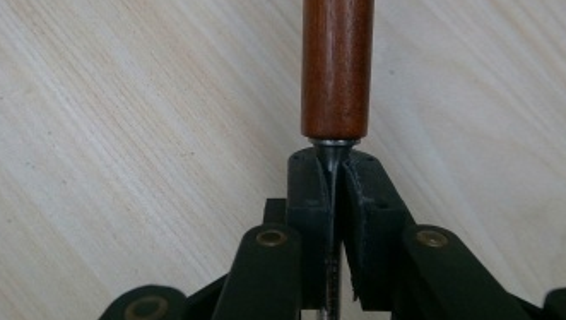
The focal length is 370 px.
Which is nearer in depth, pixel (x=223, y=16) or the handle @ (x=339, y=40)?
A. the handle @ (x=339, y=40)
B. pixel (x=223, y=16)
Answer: A
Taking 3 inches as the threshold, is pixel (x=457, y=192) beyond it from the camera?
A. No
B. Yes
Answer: B
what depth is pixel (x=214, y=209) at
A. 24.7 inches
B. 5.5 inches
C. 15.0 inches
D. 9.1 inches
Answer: B
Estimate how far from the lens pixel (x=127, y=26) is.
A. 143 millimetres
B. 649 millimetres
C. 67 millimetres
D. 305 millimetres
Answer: A
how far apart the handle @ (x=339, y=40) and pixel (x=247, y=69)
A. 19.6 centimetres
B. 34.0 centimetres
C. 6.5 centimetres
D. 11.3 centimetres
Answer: C
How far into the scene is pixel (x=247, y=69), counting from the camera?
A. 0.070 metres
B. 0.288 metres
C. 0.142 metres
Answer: C
